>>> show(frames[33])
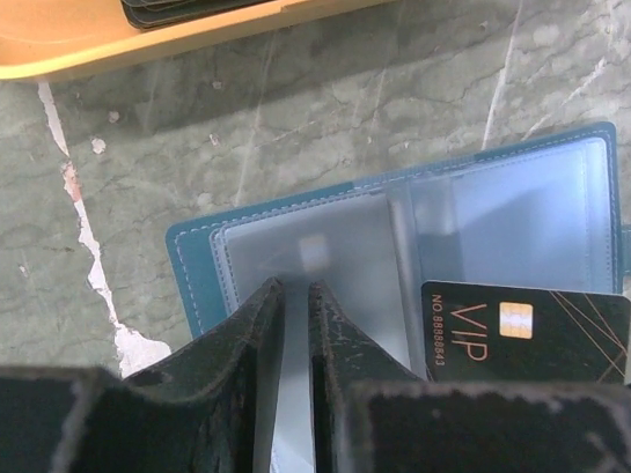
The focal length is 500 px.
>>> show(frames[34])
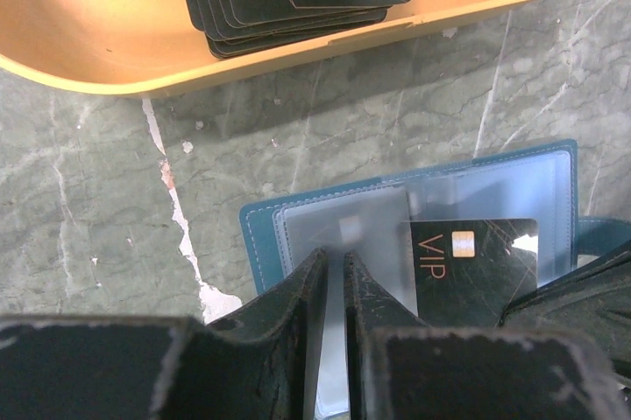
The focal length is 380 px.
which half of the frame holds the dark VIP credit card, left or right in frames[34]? right
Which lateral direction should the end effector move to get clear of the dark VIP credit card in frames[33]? left
